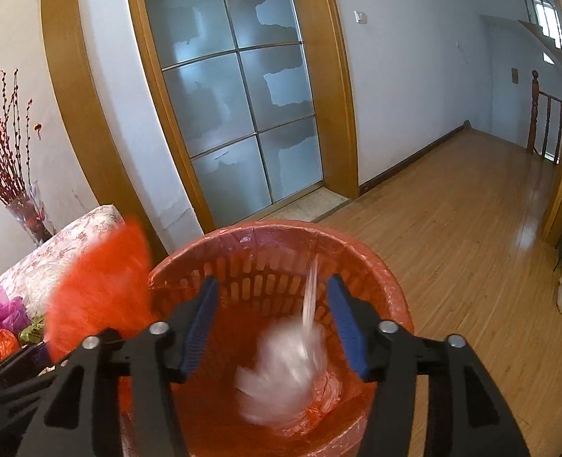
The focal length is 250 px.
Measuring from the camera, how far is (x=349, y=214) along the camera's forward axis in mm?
1535

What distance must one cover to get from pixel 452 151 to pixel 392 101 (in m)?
1.162

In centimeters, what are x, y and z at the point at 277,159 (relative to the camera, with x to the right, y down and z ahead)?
(-1.9, -44.6, 153.7)

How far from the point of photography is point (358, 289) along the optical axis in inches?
9.78

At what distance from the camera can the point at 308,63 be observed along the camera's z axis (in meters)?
1.283

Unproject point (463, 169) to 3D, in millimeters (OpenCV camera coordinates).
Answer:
(1670, -523, 1732)

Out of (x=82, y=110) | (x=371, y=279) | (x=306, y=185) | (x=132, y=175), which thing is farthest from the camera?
(x=306, y=185)

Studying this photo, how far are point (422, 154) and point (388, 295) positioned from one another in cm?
236.9

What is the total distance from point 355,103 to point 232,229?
136.2 cm

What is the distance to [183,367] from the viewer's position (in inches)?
2.42

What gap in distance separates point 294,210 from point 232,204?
430 mm

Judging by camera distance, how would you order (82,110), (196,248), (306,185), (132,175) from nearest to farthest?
(196,248), (82,110), (132,175), (306,185)

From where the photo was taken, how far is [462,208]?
1.334m

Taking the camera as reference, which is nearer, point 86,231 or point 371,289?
point 371,289

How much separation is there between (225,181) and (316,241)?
122.9 centimetres

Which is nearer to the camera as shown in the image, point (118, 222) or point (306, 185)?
point (118, 222)

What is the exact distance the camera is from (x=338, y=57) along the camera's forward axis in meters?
1.083

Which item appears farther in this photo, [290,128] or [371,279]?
[290,128]

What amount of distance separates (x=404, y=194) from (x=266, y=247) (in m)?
1.595

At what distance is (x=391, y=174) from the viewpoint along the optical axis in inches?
71.05

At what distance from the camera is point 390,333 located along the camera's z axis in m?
0.073

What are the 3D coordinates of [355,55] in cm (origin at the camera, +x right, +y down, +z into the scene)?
(45.1, -102.1, 114.1)

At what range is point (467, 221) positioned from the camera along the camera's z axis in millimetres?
1235
